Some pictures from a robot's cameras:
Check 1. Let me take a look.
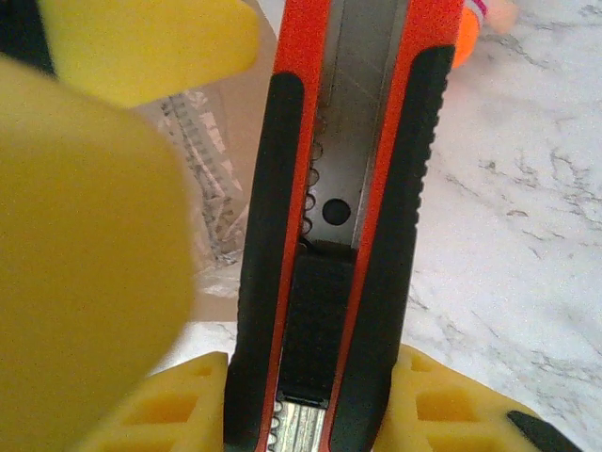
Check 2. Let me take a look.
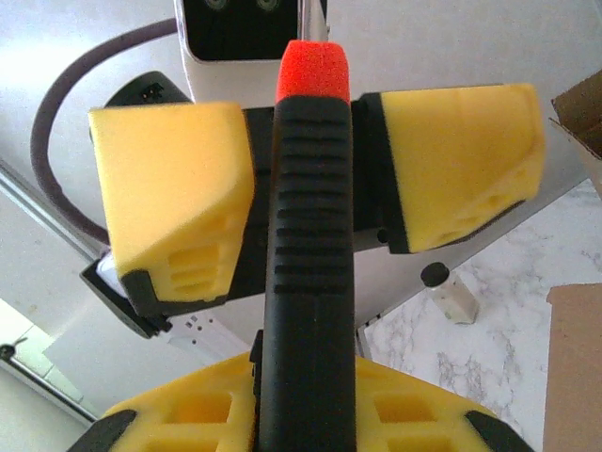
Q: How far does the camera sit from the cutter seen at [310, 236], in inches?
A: The cutter seen at [310, 236] sits about 2.4 in away.
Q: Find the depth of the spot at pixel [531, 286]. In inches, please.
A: That's 22.1 in.
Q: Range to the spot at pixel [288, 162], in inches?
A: It's about 2.6 in away.
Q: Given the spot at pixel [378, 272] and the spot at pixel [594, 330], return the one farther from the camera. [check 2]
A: Probably the spot at pixel [378, 272].
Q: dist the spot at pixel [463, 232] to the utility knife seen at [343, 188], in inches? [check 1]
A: I'd say 10.5 in.
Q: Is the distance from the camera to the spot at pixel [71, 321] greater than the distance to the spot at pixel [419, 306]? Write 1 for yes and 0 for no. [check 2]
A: 1
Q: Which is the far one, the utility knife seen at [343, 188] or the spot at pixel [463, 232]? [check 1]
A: Farther: the spot at pixel [463, 232]
